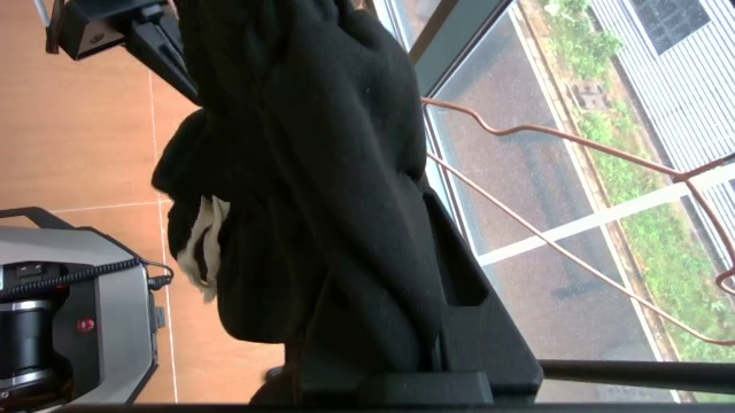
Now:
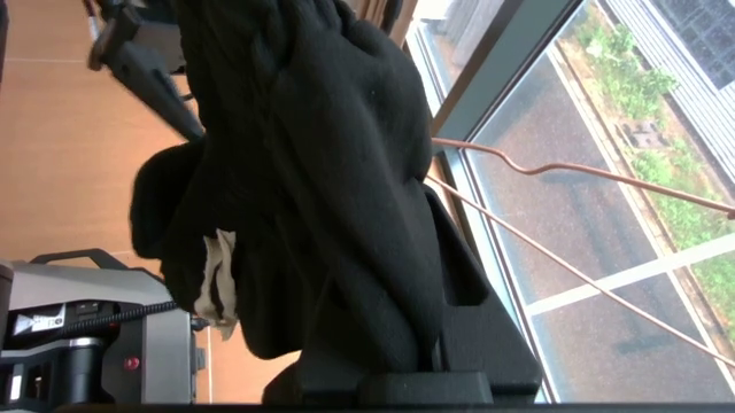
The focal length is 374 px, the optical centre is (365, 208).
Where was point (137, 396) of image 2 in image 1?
[94, 357]
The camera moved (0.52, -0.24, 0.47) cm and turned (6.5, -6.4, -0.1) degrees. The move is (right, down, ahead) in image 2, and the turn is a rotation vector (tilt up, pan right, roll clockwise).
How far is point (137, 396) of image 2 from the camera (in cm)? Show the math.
Same point in image 1: (94, 357)
Lens distortion: small
Without the rotation = (94, 357) rotated by (-6.5, 6.4, 0.1) degrees = (141, 395)
Shift in x = 141 − 137 = 4 px, too small to triangulate
Estimated depth ≈ 81.1 cm
